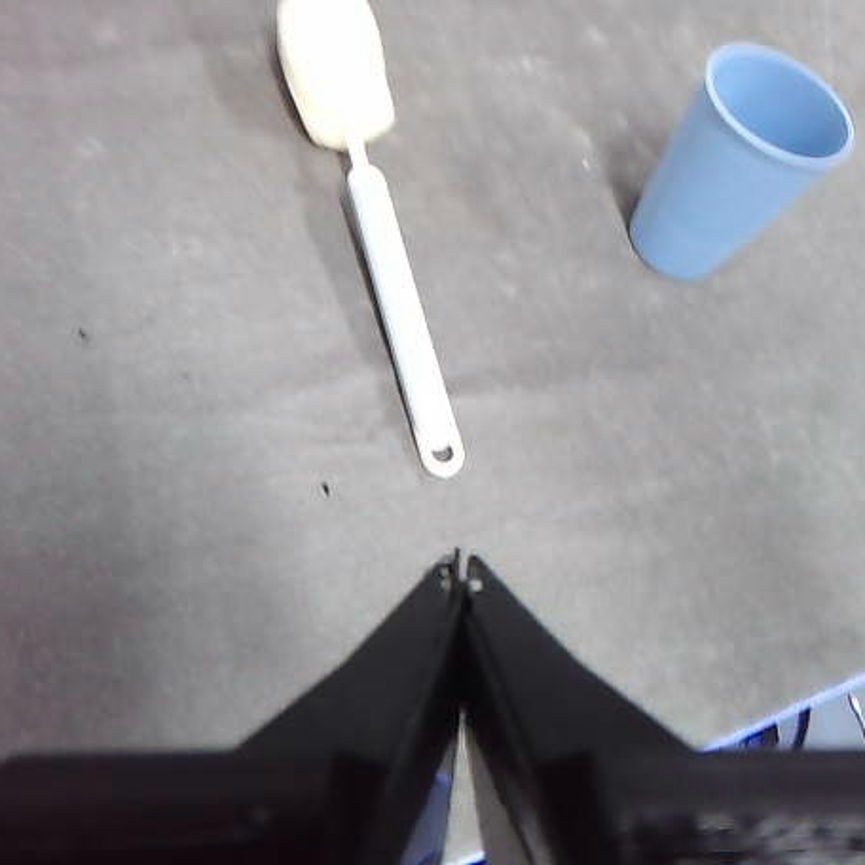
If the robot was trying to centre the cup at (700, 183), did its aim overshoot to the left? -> yes
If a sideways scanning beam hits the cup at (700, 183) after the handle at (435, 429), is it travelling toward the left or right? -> right
